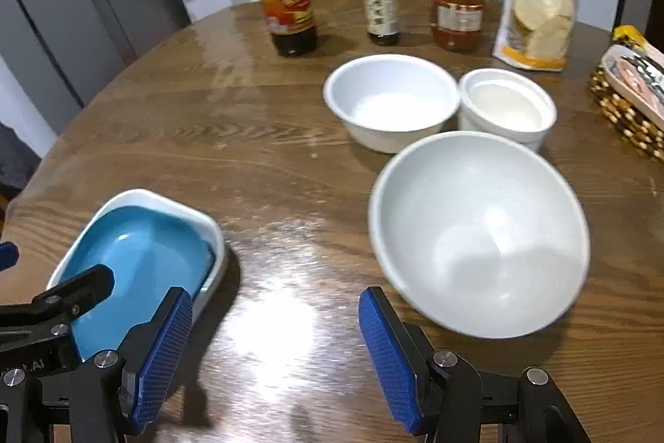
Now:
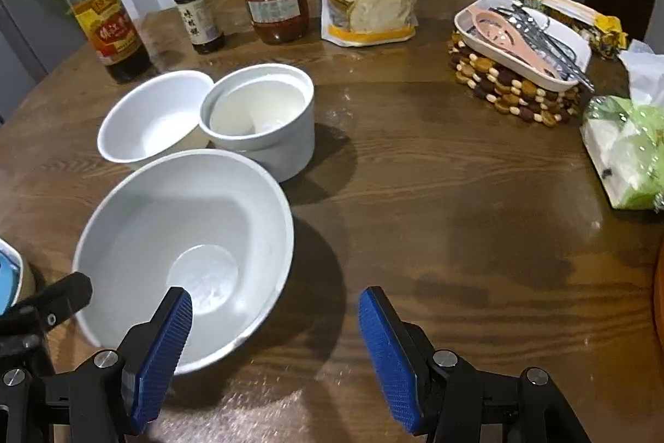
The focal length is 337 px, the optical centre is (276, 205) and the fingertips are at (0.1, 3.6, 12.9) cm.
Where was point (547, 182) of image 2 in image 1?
[657, 204]
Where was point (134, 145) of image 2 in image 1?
[349, 115]
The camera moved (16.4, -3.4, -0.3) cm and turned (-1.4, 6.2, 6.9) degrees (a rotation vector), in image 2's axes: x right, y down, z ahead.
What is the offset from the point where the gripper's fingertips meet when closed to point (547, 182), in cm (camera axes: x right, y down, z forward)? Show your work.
Match in image 1: (657, 204)
Lens distortion: too large to triangulate
Depth ≈ 20.8 cm
Right of the camera ≈ 22.1 cm
Down from the camera ≈ -1.8 cm
From the fingertips = (right, down, depth) − fingertips = (22.1, -1.8, 20.8) − (0.1, 3.6, 12.9) = (22.0, -5.4, 7.9) cm
Between the fingers? no
